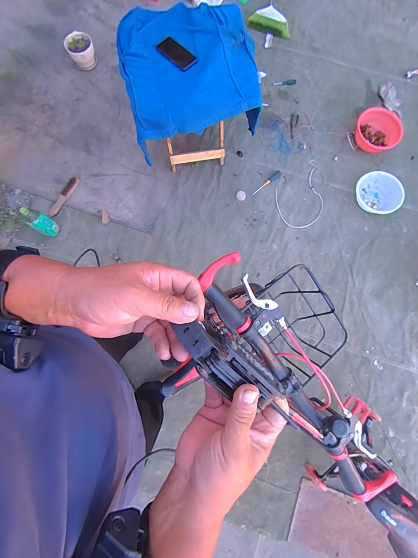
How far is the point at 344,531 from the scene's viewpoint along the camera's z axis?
104.8cm

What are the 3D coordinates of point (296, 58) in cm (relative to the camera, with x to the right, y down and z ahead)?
(50.4, -126.3, 139.7)

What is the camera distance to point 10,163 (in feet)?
4.720

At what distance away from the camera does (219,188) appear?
1348 mm

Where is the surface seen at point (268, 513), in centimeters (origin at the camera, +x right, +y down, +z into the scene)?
(25.9, 101.5, 105.6)

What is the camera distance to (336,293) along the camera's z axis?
1.258 metres

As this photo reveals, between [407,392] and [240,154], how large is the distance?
1.481 metres

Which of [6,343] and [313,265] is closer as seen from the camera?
[6,343]

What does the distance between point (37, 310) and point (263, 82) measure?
165.9 cm

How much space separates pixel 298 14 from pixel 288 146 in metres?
0.785

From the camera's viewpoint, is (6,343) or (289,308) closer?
(6,343)

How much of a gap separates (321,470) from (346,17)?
2414mm

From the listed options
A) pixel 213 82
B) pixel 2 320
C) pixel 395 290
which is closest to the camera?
pixel 2 320

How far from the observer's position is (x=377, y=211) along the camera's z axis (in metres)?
1.301

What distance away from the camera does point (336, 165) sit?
134.4 cm

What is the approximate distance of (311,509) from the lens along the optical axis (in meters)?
1.069

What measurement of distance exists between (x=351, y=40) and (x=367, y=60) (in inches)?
5.97

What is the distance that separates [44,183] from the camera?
4.627 ft

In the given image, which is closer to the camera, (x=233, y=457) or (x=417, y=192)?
(x=233, y=457)

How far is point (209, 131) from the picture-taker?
1.373m

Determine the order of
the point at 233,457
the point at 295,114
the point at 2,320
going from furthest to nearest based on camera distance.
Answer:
1. the point at 295,114
2. the point at 2,320
3. the point at 233,457

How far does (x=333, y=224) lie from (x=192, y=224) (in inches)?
29.98

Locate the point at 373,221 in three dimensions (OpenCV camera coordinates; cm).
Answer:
(87.4, -30.8, 129.6)
